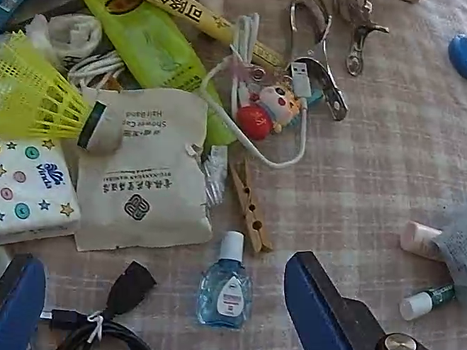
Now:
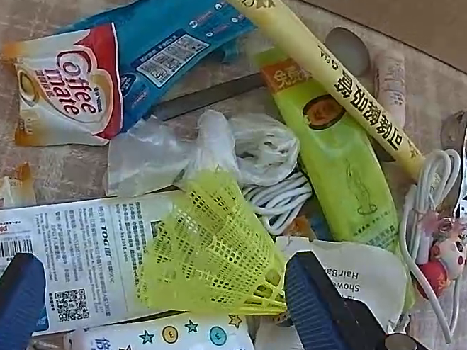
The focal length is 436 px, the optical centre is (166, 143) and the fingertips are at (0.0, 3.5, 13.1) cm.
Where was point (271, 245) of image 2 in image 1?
[65, 86]
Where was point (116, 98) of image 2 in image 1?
out of view
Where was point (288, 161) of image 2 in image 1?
[92, 37]
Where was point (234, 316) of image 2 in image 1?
[47, 141]
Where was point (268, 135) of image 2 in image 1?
[76, 22]
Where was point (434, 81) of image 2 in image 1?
out of view
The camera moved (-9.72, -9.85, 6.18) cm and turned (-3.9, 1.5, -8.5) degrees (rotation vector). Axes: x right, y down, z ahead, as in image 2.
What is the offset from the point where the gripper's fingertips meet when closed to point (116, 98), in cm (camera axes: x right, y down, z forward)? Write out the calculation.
Same point in image 1: out of view, so can't triangulate
Depth: about 20.0 cm
Right of the camera = (x - centre x) * depth / focal length = (116 - 166) * 20.0 / 436 = -2.3 cm
Down from the camera = (y - centre y) * depth / focal length = (98 - 143) * 20.0 / 436 = -2.1 cm
From the fingertips = (right, down, depth) - fingertips = (-2.3, -2.1, 20.0) - (0.0, 3.5, 13.1) = (-2.3, -5.6, 6.9) cm
Between the fingers? no
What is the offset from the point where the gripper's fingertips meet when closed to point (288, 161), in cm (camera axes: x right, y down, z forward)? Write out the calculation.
Same point in image 1: (92, 37)
Lens distortion: small
Without the rotation = (92, 37) rotated by (3.9, -1.5, 8.5) degrees = (98, -6)
Disparity in x = 98 - 288 = -190 px
Pixels from centre = 98 - 166 = -68 px
Depth = (focal length * move right - pixels from centre * move ahead) / disparity = (436 * (-9.72) - (-68) * 6.18) / (-190) = (-4237.92 - (-420.24)) / (-190) = -3817.68 / (-190) = 20.1 cm
Right of the camera: about 5.8 cm
Down from the camera: about 0.8 cm
From the fingertips = (right, down, depth) - fingertips = (5.8, 0.8, 20.1) - (0.0, 3.5, 13.1) = (5.8, -2.7, 7.0) cm
Between the fingers? no
